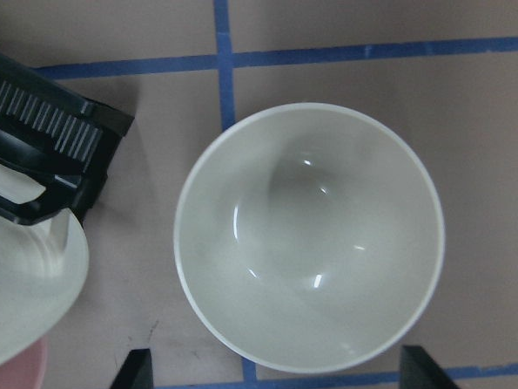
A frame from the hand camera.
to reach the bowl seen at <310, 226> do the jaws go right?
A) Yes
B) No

A)

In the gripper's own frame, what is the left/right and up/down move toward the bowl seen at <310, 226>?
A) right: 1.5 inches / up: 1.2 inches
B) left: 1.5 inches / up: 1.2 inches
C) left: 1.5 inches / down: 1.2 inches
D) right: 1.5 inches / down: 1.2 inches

A)

